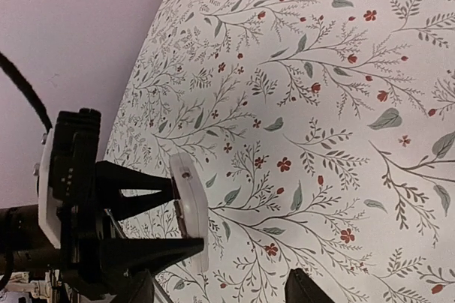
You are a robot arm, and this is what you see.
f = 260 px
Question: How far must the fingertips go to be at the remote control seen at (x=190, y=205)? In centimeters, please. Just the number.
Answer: 7.7

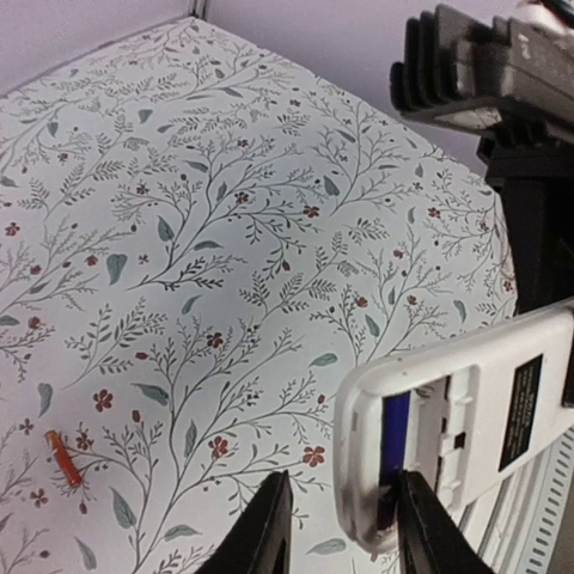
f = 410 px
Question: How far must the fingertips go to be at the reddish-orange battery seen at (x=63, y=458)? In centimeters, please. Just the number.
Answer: 25.0

